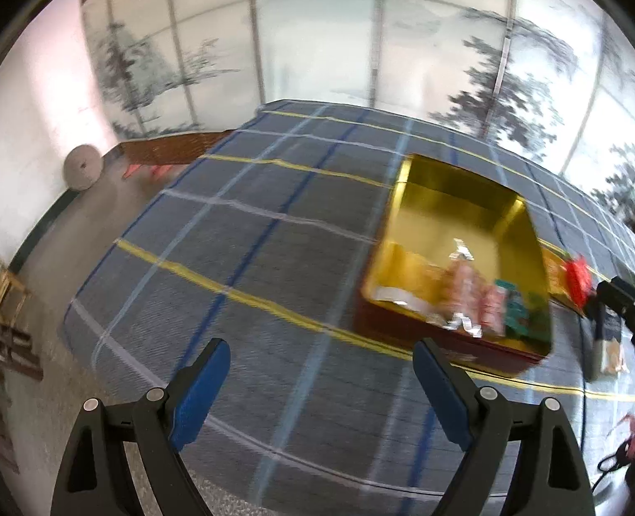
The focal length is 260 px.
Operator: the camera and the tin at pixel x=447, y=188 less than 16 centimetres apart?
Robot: no
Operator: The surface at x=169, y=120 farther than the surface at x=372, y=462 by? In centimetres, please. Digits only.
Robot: 109.7
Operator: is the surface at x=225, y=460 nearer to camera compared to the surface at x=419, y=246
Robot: yes
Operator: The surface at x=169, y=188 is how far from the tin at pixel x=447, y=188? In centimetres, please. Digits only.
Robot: 41.7
